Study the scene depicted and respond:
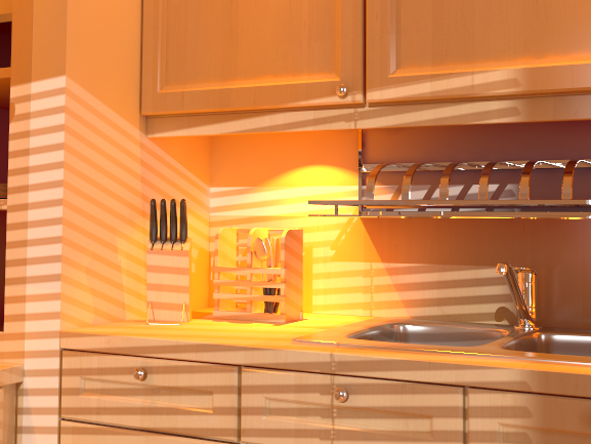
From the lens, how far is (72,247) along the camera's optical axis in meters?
2.02

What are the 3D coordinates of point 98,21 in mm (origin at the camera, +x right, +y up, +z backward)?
(-458, 467, -2086)

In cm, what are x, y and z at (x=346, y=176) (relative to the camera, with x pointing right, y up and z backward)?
(13, 12, -234)

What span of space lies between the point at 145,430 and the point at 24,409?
0.32 metres

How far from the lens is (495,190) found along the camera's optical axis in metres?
2.16

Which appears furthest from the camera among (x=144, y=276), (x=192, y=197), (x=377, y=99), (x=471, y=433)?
(x=192, y=197)

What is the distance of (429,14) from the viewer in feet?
6.23

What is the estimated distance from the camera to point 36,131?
2028mm

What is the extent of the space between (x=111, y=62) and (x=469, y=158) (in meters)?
0.89

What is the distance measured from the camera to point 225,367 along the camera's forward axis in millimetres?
1804

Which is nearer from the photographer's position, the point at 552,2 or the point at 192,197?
the point at 552,2

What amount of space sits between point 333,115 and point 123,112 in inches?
20.6

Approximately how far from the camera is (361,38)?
1960mm

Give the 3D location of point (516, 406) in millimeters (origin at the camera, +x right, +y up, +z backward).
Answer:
(369, -306, -1543)

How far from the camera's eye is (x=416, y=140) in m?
2.25

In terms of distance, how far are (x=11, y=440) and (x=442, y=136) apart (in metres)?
1.22

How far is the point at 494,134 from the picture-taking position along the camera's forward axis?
2.16m

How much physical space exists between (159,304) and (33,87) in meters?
0.58

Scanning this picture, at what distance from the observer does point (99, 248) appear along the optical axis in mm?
2107

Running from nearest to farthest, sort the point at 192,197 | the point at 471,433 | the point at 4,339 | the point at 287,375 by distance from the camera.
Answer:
the point at 471,433, the point at 287,375, the point at 4,339, the point at 192,197

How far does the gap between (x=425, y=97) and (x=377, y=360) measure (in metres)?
0.57

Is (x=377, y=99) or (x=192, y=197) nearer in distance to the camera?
(x=377, y=99)

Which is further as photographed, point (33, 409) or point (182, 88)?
point (182, 88)
